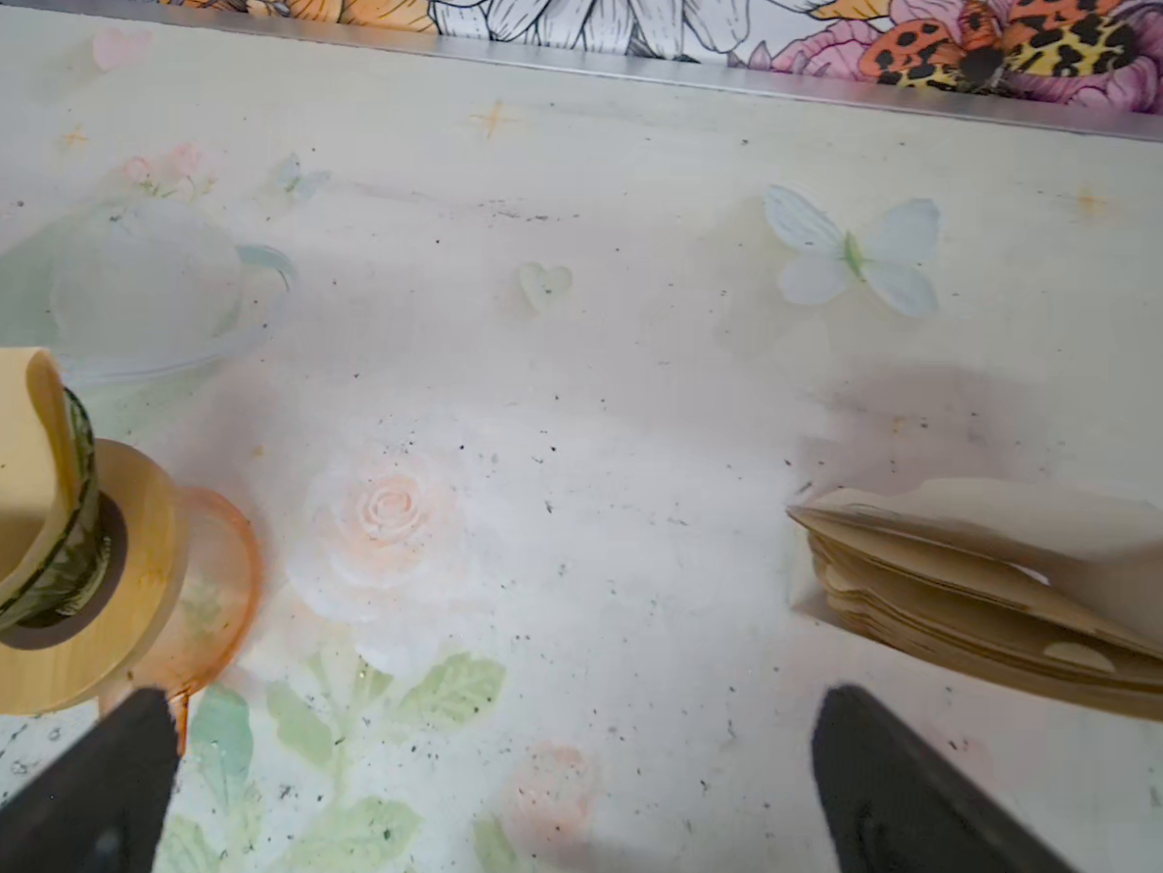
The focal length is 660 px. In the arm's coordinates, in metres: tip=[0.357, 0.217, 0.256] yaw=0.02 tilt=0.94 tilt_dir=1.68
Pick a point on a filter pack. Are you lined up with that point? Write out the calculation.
Filter pack: at (1038, 601)
Going straight down, the gripper lands at: (547, 710)
Gap right in the image ≈ 0.191 m
Gap up in the image ≈ 0.034 m
Image right, in the arm's axes = (cos(yaw), sin(yaw)) = (cos(0.02), sin(0.02)) = (1.000, 0.020)
Image up, in the arm's axes = (-sin(yaw), cos(yaw)) = (-0.020, 1.000)
Move = gap right * image right + gap up * image up = 0.191 * (1.000, 0.020) + 0.034 * (-0.020, 1.000) = (0.190, 0.038) m
Target = tip + move = (0.357, 0.217) + (0.190, 0.038) = (0.547, 0.255) m
Distance to move = sqrt(0.190^2 + 0.038^2) = 0.194 m
Lined up (within 0.02 m)? 0.194 >= 0.02, so no
